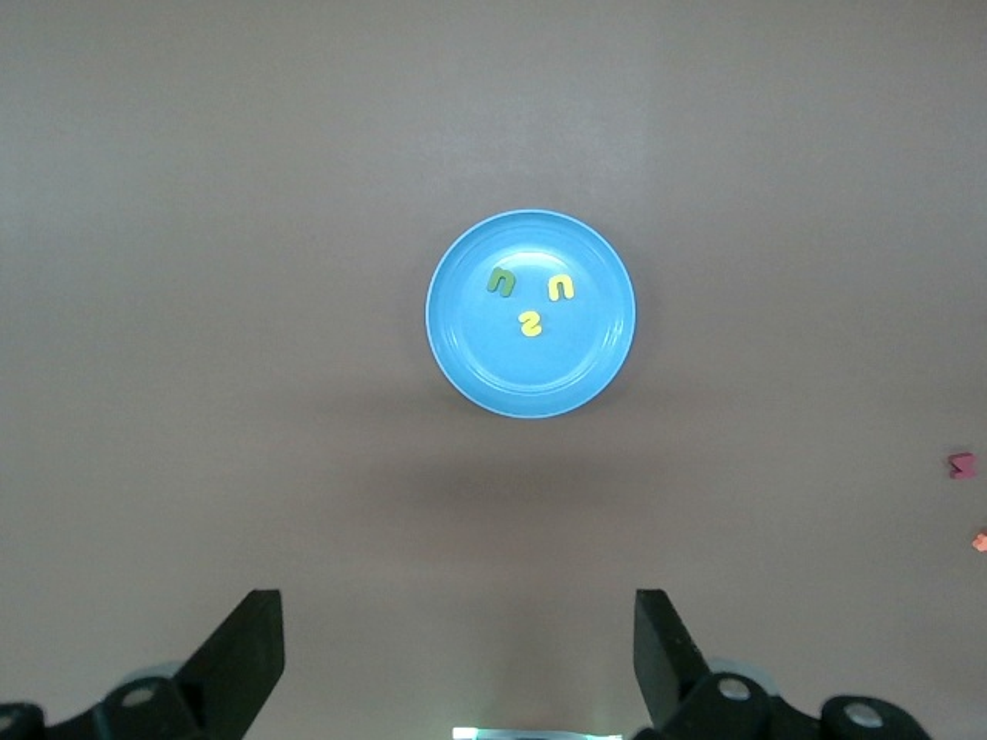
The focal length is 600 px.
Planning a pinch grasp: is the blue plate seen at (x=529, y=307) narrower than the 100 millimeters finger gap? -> No.
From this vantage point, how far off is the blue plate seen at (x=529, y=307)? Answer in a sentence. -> The blue plate seen at (x=529, y=307) sits 22.9 inches from the camera.
